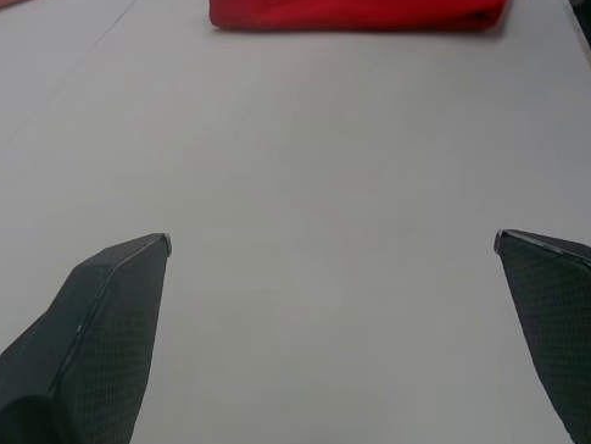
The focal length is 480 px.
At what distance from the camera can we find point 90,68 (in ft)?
1.343

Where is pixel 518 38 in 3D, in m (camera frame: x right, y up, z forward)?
(0.154, 0.127, 0.330)

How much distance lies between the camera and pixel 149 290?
0.281 feet

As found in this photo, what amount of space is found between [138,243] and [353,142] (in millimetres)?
206

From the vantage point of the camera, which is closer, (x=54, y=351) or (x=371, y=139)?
(x=54, y=351)

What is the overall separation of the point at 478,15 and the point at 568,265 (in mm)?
321

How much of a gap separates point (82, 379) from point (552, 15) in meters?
0.394

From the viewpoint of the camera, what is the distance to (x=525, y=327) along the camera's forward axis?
92 millimetres

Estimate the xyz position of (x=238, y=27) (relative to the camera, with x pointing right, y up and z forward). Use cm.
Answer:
(-5.0, 16.8, 40.8)

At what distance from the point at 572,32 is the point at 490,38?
53 mm

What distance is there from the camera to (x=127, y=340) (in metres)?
0.074

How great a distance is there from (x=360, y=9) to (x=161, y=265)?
33.5 cm

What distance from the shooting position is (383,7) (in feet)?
1.199

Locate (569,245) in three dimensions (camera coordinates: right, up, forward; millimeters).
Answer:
(47, -4, 83)

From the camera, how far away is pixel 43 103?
0.381 m

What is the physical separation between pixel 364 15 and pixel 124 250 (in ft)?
1.105

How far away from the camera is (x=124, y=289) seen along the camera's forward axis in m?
0.074

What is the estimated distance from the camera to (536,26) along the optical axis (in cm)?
33.8

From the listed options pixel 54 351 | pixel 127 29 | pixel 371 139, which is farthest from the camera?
pixel 127 29

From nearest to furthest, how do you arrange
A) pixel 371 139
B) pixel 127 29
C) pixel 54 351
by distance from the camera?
pixel 54 351 < pixel 371 139 < pixel 127 29

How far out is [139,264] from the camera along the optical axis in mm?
82

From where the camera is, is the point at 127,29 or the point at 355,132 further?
the point at 127,29
